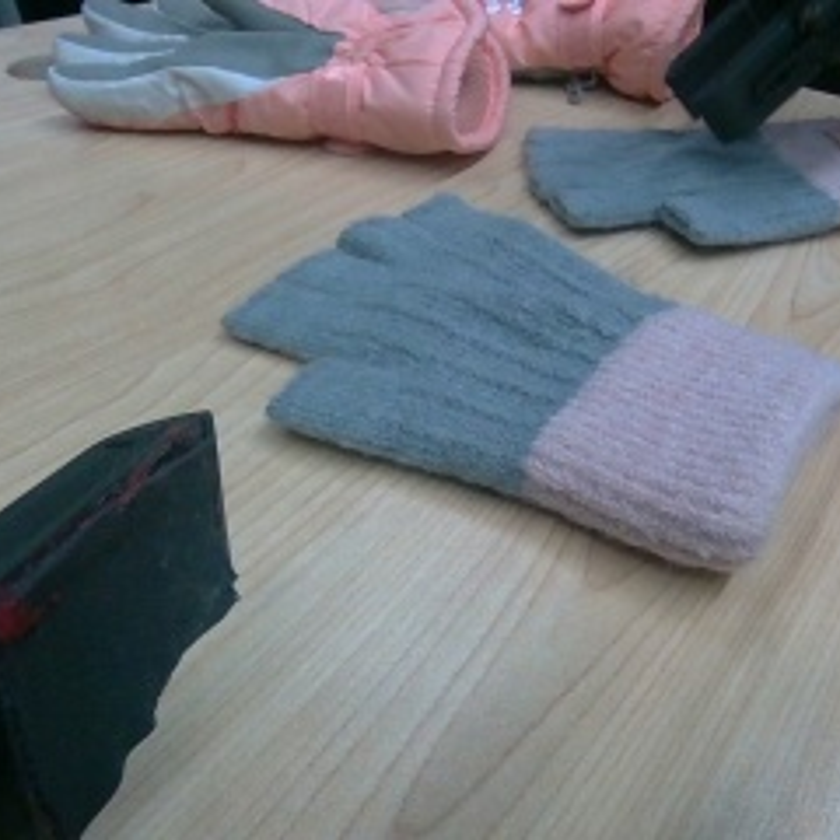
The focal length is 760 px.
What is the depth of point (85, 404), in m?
0.191
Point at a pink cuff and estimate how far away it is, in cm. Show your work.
Position in the image: (687, 435)
Endpoints: (585, 381), (785, 482)
Span in pixels = √((785 - 585)² + (482 - 381)²) = 224 px
Real span ≈ 5.2 cm
Depth = focal length · real span / span in pixels = 760 · 5.2 / 224 = 17.6 cm
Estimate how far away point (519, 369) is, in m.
0.192
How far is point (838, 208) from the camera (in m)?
0.280
